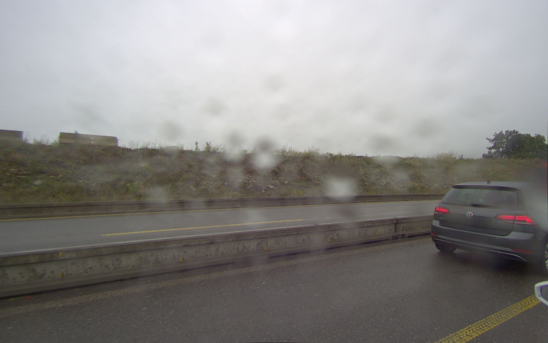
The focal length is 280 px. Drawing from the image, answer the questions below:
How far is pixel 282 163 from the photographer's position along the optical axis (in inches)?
1010

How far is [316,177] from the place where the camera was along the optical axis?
2587cm

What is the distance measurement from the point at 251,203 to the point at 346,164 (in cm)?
1771

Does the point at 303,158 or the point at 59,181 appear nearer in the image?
the point at 59,181

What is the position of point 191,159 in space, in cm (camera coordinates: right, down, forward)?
(-648, -101, 2163)

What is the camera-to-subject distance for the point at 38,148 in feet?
58.1

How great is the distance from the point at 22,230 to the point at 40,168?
448 inches

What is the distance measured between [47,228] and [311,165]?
72.9 ft

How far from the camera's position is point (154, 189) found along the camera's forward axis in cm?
1768

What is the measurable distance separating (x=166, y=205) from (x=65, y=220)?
3.61 metres

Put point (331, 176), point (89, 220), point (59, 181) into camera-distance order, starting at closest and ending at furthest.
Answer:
point (89, 220)
point (59, 181)
point (331, 176)

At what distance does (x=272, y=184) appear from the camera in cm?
2166

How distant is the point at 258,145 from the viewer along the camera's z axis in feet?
86.7

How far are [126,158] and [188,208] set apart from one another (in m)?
10.4

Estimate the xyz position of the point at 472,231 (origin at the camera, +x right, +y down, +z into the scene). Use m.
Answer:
(3.08, 0.87, 4.41)

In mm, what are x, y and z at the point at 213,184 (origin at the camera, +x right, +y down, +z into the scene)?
(-4421, 748, 19856)

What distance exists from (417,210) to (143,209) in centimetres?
965

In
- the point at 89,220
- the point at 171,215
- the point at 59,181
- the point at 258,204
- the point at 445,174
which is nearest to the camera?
the point at 89,220

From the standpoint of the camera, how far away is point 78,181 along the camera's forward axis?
1612 centimetres

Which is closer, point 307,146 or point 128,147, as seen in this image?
point 128,147

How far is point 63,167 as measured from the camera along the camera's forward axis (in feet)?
54.3

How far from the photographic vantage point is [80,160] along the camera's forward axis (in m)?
17.9

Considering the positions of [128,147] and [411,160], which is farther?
[411,160]
